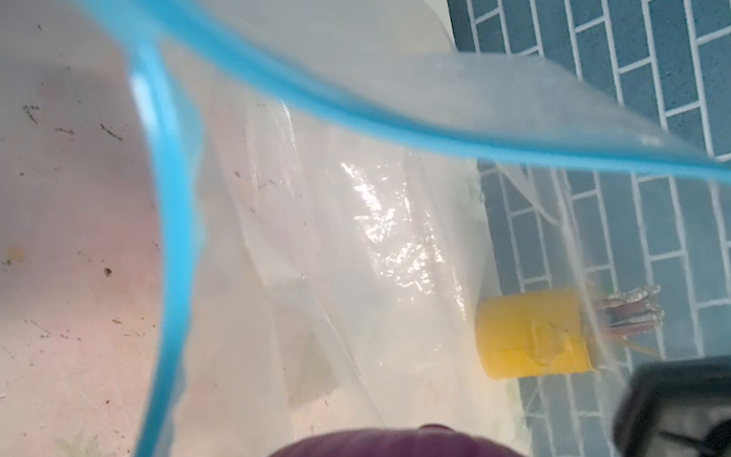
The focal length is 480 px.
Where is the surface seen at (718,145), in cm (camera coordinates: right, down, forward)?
(40.9, -8.7, 54.5)

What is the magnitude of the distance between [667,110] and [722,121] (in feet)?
0.194

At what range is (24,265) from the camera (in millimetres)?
195

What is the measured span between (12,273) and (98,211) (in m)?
0.042

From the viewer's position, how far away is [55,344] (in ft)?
0.641

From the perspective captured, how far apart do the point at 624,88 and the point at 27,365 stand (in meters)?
0.642

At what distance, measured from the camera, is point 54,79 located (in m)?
0.224

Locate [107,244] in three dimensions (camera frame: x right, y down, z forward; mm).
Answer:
(-111, 8, 222)

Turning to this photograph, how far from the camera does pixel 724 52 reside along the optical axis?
21.34 inches

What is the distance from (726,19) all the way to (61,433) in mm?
689

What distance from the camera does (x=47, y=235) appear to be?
20.4 cm

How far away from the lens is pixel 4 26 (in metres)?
0.214

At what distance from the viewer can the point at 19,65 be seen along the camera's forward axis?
214 millimetres

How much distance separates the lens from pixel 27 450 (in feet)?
0.584

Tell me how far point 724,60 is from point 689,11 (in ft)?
0.216

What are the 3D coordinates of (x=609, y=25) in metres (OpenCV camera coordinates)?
(0.301, -0.227, 0.609)

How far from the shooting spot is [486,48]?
698mm
